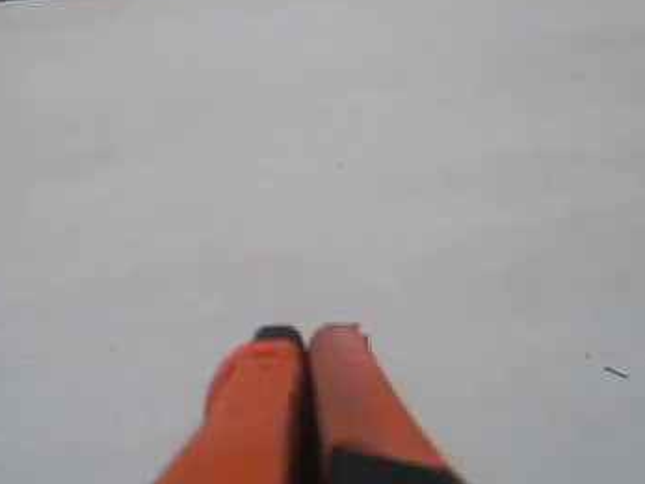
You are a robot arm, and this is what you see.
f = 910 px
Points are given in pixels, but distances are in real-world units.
What is the distance between point (339, 26) and point (52, 349), measured point to point?
Roughly 30.4 centimeters in a straight line.
What is the distance between point (556, 179) and point (603, 367), measured point to point?
Roughly 11.9 centimeters in a straight line.
What is the distance between point (144, 384) and point (634, 404), measured point to point?
Roughly 18.1 centimeters in a straight line.
